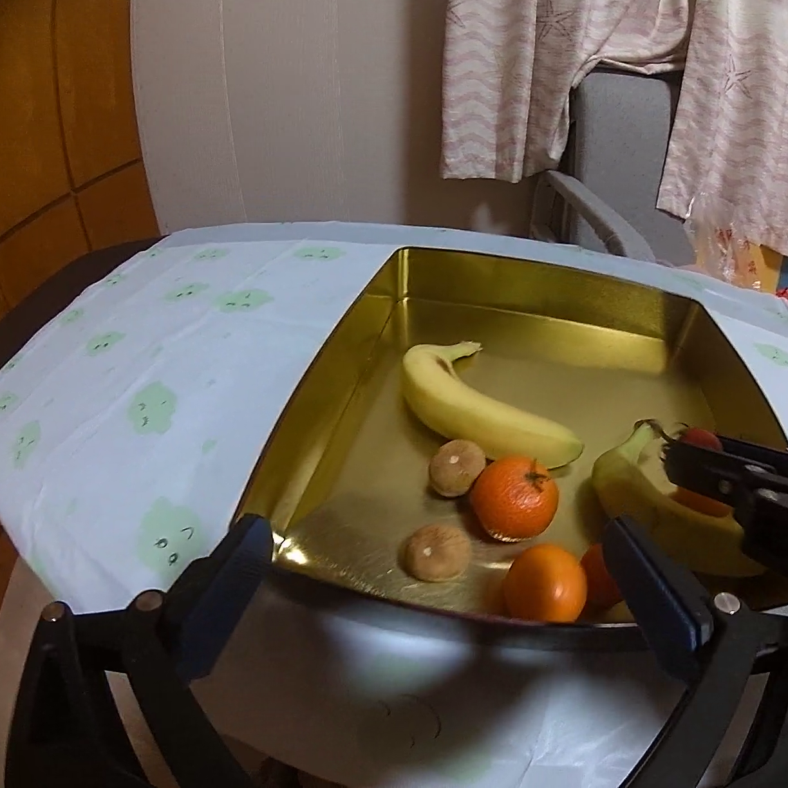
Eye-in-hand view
How wide do my fingers need to spread to hold the orange seen at <512, 498>?
A. 2.0 centimeters
B. 3.7 centimeters

B. 3.7 centimeters

Hey, how wide's the brown round fruit seen at <438, 553>?
A. 4.8 centimeters
B. 2.8 centimeters

B. 2.8 centimeters

What's the z-distance of the brown round fruit seen at <438, 553> from the camera?
A. 15.5 centimeters
B. 28.3 centimeters
C. 51.7 centimeters

A. 15.5 centimeters

How far is the orange seen at <512, 498> from me, looking through this camera?
A. 7.7 centimeters
B. 16.5 centimeters
C. 24.2 centimeters
D. 11.2 centimeters

B. 16.5 centimeters

